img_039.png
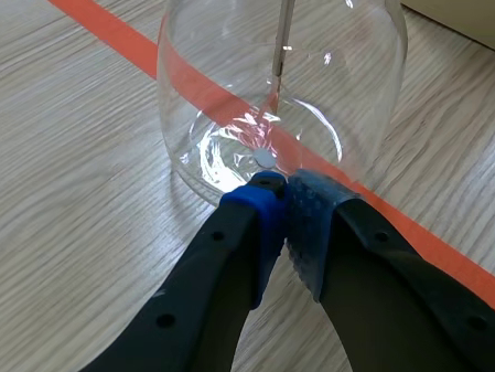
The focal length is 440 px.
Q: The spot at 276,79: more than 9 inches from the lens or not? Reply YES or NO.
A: NO
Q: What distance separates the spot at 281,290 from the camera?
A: 6.7 inches
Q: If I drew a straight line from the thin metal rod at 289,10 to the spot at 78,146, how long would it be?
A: 5.0 inches
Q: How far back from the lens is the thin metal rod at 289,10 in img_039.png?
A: 4.8 inches
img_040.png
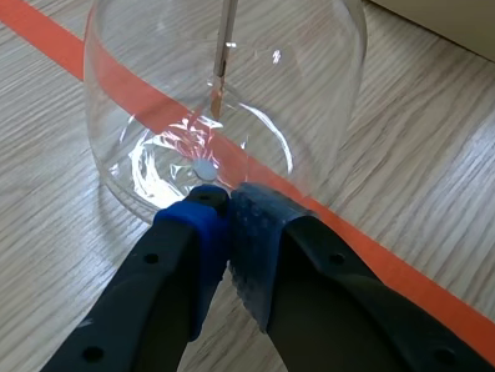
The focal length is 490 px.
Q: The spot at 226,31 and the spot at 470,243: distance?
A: 5.3 inches
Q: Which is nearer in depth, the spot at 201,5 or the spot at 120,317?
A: the spot at 120,317
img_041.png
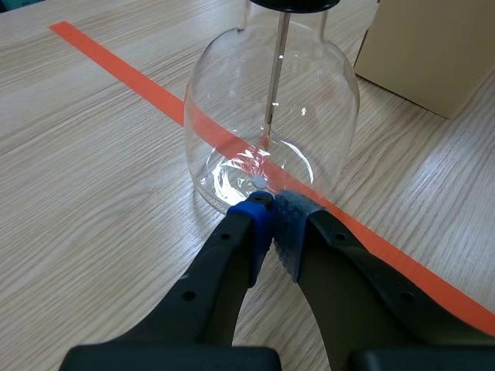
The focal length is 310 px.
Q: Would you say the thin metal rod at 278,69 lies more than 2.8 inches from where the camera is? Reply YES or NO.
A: YES
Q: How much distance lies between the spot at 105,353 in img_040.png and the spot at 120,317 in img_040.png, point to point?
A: 0.3 inches
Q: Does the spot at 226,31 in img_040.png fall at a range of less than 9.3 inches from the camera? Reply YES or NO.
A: YES
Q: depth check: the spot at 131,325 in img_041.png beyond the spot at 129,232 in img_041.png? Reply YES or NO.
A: NO
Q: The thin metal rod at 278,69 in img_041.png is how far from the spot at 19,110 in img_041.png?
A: 8.9 inches
